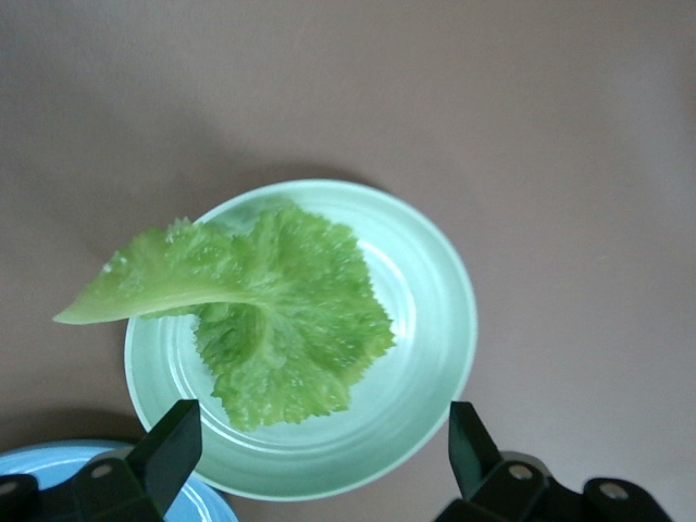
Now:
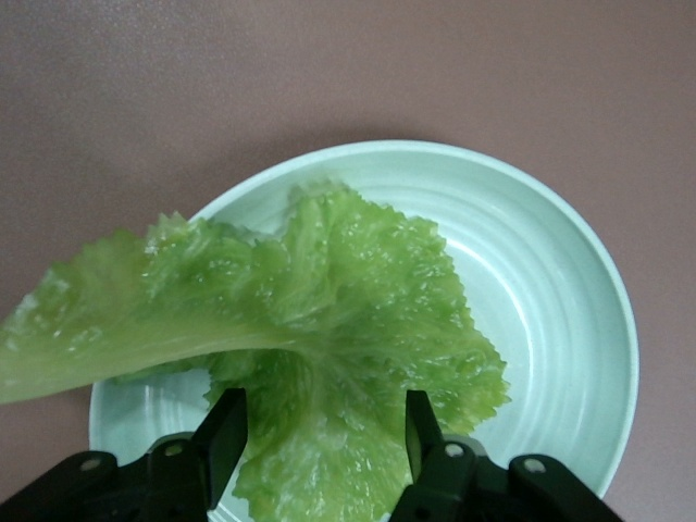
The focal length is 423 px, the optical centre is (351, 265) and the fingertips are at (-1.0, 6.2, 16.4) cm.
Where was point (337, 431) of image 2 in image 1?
[279, 356]
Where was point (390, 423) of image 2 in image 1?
[315, 355]
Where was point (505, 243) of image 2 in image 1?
[397, 243]
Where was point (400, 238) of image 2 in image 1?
[327, 237]
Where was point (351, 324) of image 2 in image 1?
[292, 290]
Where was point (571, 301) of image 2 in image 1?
[438, 283]
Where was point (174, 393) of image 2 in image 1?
[175, 330]
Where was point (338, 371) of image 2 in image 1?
[282, 319]
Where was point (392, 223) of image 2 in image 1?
[322, 227]
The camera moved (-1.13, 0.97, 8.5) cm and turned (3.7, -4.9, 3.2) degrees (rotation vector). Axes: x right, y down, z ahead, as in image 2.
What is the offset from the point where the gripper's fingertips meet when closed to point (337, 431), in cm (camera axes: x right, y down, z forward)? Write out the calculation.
Match in image 1: (279, 356)
Lens distortion: small
Without the rotation = (279, 356) rotated by (-3.7, 4.9, -3.2) degrees = (321, 387)
Parallax in y = 387 - 431 = -44 px
Pixels from centre = 387 - 265 = 122 px
Depth = (focal length * move down - pixels from centre * move ahead) / parallax = (423 * 0.97 - 122 * 8.5) / (-44) = (410.31 - 1037) / (-44) = -626.69 / (-44) = 14.2 cm
Right of the camera = (x - centre x) * depth / focal length = (337 - 351) * 14.2 / 423 = -0.5 cm
Down from the camera = (y - centre y) * depth / focal length = (431 - 265) * 14.2 / 423 = 5.6 cm
From the fingertips = (right, down, depth) - fingertips = (-0.5, 5.6, 14.2) - (-1.0, 6.2, 16.4) = (0.5, -0.6, -2.2) cm
Between the fingers? yes
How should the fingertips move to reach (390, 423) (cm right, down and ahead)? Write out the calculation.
Match in image 1: (315, 355)
Lens distortion: small
Without the rotation = (315, 355) rotated by (-3.7, 4.9, -3.2) degrees = (357, 385)
Parallax in y = 385 - 423 = -38 px
Pixels from centre = 385 - 265 = 120 px
Depth = (focal length * move down - pixels from centre * move ahead) / parallax = (423 * 0.97 - 120 * 8.5) / (-38) = (410.31 - 1020) / (-38) = -609.69 / (-38) = 16.0 cm
Right of the camera = (x - centre x) * depth / focal length = (390 - 351) * 16.0 / 423 = 1.5 cm
Down from the camera = (y - centre y) * depth / focal length = (423 - 265) * 16.0 / 423 = 6.0 cm
From the fingertips = (right, down, depth) - fingertips = (1.5, 6.0, 16.0) - (-1.0, 6.2, 16.4) = (2.5, -0.2, -0.4) cm
Between the fingers? maybe
